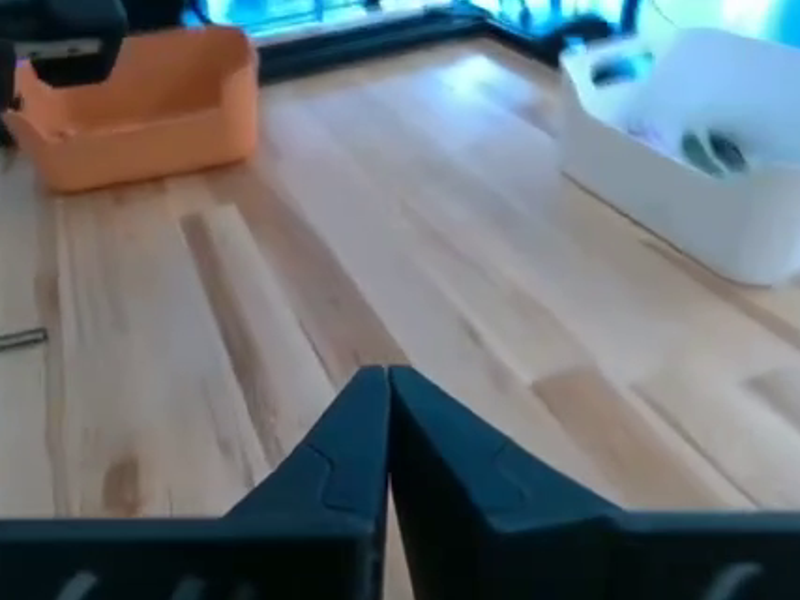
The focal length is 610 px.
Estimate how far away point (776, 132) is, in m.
0.43
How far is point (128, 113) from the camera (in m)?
0.59
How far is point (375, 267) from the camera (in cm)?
39.0
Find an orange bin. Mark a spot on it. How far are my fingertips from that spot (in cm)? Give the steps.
Where the fingertips would meet: at (391, 389), depth ≈ 10.9 cm
Orange bin: at (165, 105), depth ≈ 59.1 cm
Ahead = object depth − fingertip depth = 59.1 − 10.9 = 48.2 cm
Right of the fingertips ≈ -17.3 cm
Down from the fingertips ≈ -19.3 cm
Straight-line distance = √(ahead² + right² + down²) = √(48.2² + (-17.3)² + (-19.3)²) = 54.7 cm
